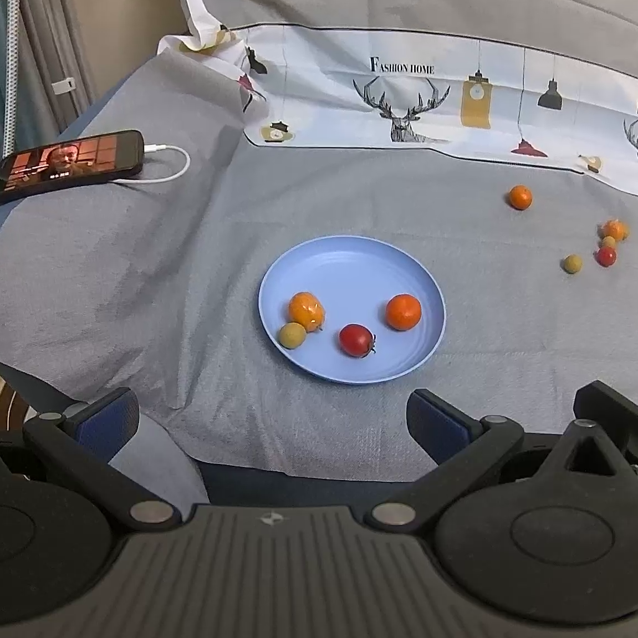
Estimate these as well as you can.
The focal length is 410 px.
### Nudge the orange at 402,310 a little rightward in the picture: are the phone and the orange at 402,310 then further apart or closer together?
further apart

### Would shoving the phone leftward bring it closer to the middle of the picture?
no

